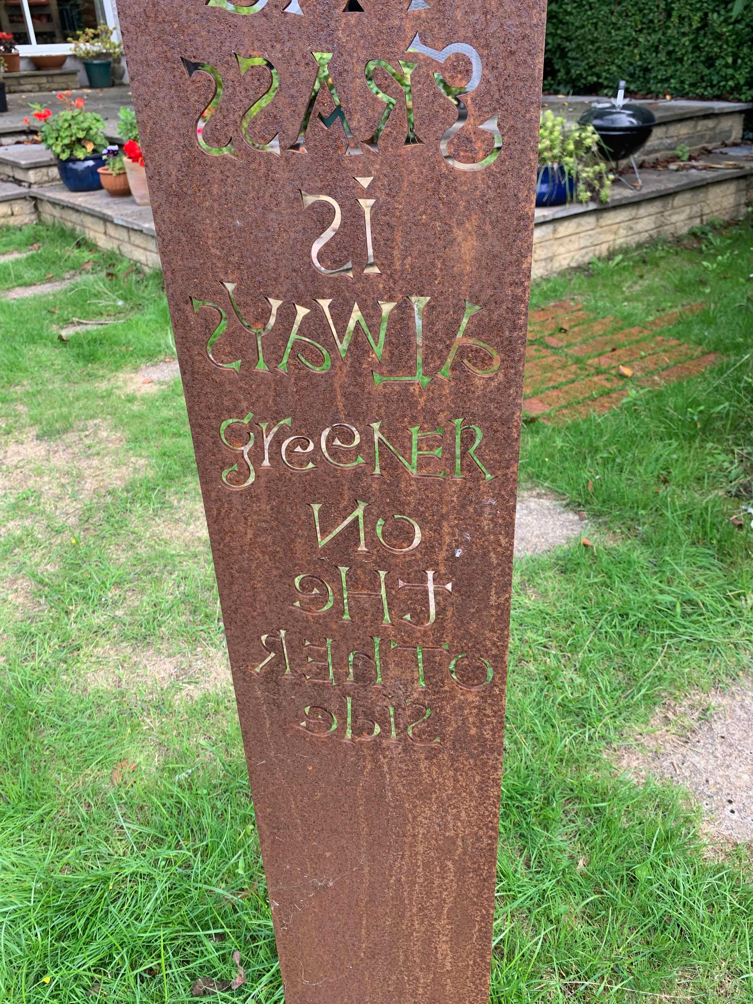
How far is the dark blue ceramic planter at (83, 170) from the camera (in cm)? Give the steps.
Endpoints: (57, 163), (104, 163)
Physical size ≈ 36.7 cm
Size in pixels = 104 - 57 = 47 px
Focal length ≈ 820 px
Distance = focal length × physical size / size in pixels = 820 × 36.7 / 47 = 640.3 cm
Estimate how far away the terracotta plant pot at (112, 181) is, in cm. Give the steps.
Endpoints: (97, 169), (130, 195)
Physical size ≈ 30.4 cm
Size in pixels = √((130 - 97)² + (195 - 169)²) = 42 px
Distance = focal length × physical size / size in pixels = 820 × 30.4 / 42 = 593.5 cm
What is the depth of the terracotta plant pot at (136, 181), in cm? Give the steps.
Endpoints: (130, 159), (140, 205)
Physical size ≈ 33.1 cm
Size in pixels = √((140 - 130)² + (205 - 159)²) = 47 px
Distance = focal length × physical size / size in pixels = 820 × 33.1 / 47 = 577.5 cm
